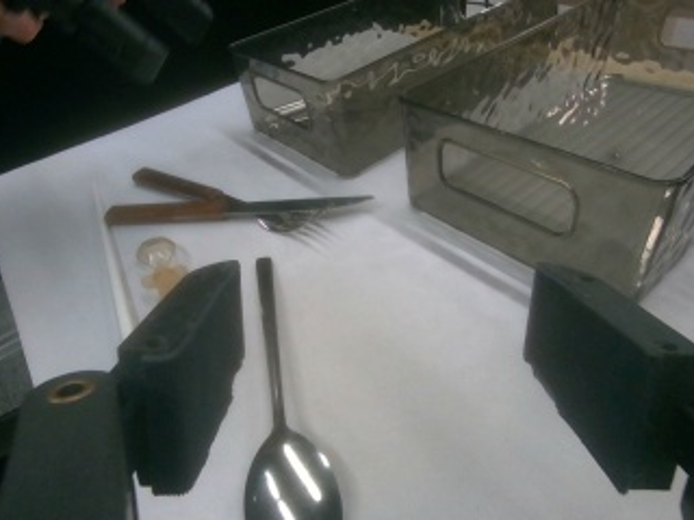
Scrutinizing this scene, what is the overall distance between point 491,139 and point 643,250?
8.4 centimetres

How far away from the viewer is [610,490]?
0.173 m

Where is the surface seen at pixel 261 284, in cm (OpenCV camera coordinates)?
(-5.1, 1.5, 27.8)

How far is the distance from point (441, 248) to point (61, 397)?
243mm

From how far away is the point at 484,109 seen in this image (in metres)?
0.331

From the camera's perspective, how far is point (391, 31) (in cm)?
50.5

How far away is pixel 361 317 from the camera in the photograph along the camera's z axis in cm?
25.4

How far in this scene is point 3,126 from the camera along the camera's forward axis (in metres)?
1.062

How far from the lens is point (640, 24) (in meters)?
0.383

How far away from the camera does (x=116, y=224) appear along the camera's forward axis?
0.356 m

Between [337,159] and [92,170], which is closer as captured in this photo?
[337,159]

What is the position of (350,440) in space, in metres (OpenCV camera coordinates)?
(0.001, 0.078, 0.202)

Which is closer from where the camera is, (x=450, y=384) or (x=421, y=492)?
(x=421, y=492)

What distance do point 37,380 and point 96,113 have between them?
42.30 inches

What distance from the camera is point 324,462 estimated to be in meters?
0.188

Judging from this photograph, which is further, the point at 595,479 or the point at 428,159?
the point at 428,159

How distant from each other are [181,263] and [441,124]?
0.186 meters

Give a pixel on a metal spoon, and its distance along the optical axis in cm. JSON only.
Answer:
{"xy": [272, 347], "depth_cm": 23.9}
